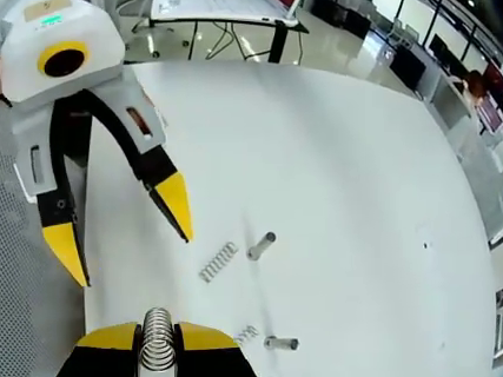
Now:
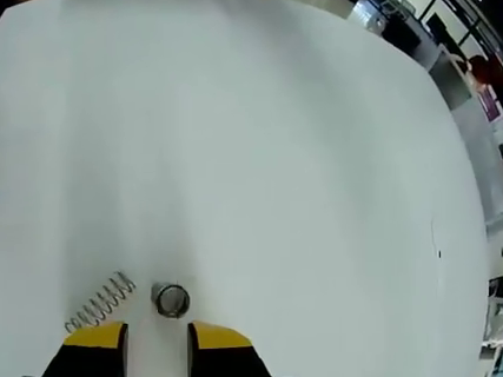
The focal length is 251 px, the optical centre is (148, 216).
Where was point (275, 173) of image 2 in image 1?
[301, 197]
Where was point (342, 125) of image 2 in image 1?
[341, 166]
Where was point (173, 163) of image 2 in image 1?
[250, 192]
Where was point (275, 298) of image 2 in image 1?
[307, 262]
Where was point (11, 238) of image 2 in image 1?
[161, 230]
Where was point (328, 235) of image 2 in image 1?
[333, 230]
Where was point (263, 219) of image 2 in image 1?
[297, 221]
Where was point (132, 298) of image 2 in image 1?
[236, 260]
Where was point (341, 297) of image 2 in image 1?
[346, 265]
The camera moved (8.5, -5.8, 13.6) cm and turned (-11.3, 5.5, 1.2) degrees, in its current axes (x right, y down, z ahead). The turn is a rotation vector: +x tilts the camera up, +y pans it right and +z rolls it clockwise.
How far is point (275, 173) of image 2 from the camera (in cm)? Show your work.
Match in image 1: (301, 197)
Lens distortion: too large to triangulate
Estimated depth ≈ 17.4 cm
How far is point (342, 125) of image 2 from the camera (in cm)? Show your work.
Match in image 1: (341, 166)
Lens distortion: too large to triangulate
Estimated depth ≈ 19.2 cm
